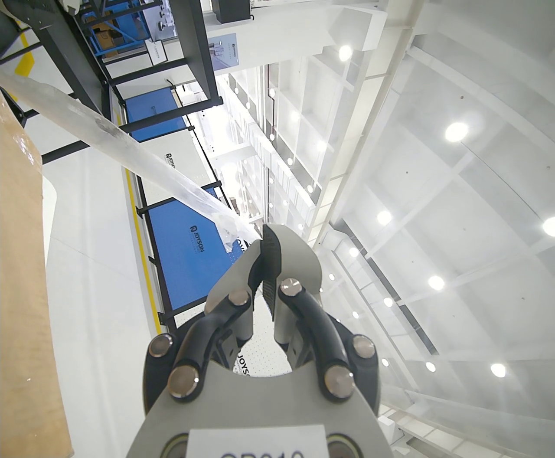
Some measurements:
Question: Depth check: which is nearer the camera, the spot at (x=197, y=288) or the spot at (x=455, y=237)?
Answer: The spot at (x=197, y=288)

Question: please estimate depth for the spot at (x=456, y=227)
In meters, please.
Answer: Approximately 2.74 m

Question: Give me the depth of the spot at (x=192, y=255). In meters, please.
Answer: Approximately 2.41 m

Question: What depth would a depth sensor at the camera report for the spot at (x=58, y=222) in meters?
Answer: Approximately 1.26 m

